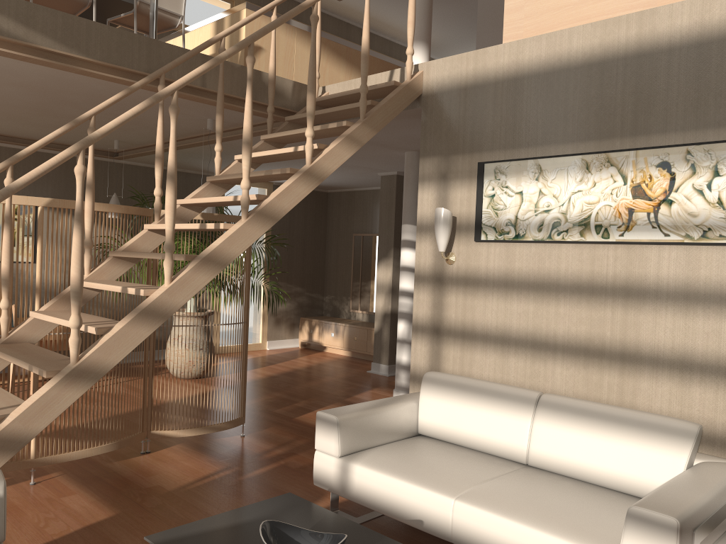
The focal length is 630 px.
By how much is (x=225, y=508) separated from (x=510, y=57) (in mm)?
3041

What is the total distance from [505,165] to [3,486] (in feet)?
9.69

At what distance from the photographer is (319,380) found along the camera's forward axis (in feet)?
22.9

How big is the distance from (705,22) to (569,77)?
2.28 ft

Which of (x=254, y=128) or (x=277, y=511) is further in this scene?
(x=254, y=128)

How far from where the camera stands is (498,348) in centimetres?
378

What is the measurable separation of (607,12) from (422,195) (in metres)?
1.52

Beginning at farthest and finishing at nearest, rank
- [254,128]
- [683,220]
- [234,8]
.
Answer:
[234,8], [254,128], [683,220]

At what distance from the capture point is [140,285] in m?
3.29

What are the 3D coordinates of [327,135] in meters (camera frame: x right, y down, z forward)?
(-0.23, -0.90, 4.16)

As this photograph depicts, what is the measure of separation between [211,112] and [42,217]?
181cm

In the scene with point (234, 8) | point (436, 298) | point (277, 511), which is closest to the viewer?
point (277, 511)

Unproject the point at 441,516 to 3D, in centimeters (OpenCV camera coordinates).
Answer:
(33, 104, 268)

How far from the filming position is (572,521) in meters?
2.42

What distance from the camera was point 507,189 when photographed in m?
3.73

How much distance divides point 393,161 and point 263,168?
1.84 meters

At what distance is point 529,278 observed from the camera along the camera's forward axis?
3.64 metres

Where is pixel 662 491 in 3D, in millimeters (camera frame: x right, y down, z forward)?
(1083, 793, 2272)

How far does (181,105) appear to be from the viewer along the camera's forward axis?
15.7ft

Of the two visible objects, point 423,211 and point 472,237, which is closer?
point 472,237

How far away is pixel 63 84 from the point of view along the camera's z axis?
431 cm

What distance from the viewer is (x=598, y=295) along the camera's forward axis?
132 inches

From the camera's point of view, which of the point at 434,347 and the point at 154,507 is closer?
the point at 154,507
